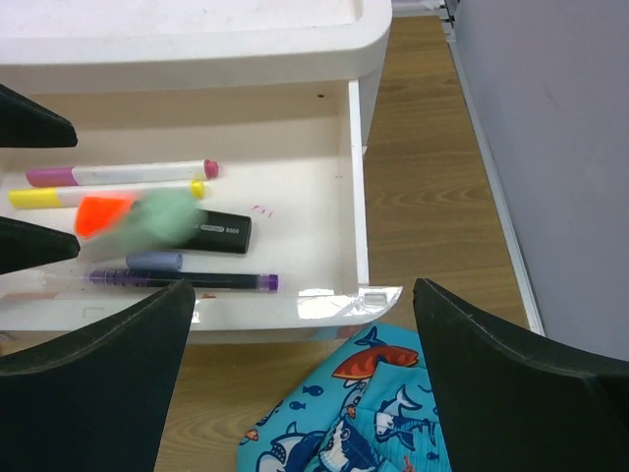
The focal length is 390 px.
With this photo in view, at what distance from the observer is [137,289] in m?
0.226

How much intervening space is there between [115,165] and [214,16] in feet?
0.384

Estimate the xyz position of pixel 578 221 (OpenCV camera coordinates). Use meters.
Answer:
(0.264, -0.016, 0.385)

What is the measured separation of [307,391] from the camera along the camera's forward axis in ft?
1.116

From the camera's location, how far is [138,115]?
27.2 cm

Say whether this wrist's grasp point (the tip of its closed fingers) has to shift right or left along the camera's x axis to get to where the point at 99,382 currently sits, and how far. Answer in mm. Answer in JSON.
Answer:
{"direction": "left", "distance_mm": 42}

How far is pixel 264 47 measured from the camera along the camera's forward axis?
18.8 centimetres

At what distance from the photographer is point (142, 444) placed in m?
0.105

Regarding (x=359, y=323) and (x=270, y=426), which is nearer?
(x=359, y=323)

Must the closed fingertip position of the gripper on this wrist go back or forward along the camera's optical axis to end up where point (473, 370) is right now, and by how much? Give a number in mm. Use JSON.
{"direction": "back", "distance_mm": 57}

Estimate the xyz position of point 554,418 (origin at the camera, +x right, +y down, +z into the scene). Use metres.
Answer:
(0.038, 0.029, 0.061)

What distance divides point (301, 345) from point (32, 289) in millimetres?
225

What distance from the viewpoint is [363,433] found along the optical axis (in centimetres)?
33.2

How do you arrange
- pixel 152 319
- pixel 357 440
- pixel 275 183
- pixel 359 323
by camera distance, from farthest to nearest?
pixel 357 440
pixel 275 183
pixel 359 323
pixel 152 319

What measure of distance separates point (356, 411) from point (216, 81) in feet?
0.945

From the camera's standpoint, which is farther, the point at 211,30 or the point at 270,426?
the point at 270,426

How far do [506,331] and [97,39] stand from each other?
0.217m

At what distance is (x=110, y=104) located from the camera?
27.5 cm

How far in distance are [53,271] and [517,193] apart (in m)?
0.483

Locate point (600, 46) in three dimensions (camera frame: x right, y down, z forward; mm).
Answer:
(253, -170, 340)

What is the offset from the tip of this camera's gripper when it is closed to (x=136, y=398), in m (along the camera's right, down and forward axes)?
(-0.042, 0.023, -0.047)

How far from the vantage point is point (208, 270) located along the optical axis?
235mm

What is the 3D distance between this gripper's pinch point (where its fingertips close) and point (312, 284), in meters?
0.087

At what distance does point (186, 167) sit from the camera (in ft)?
0.820

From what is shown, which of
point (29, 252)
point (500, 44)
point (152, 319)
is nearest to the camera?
point (152, 319)

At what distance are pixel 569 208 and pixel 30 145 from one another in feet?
1.476

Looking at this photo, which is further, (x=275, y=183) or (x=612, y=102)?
(x=612, y=102)
